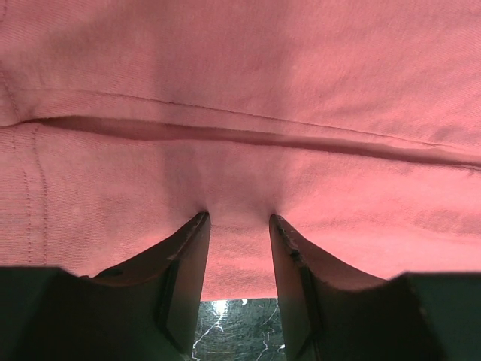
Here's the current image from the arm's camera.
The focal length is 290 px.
The pink cloth at <328, 114> is on the left or the right of the end effector? Right
Teleop check — nudging the hand 6.8 centimeters forward, would it still be short of the pink cloth at <328, 114>? No
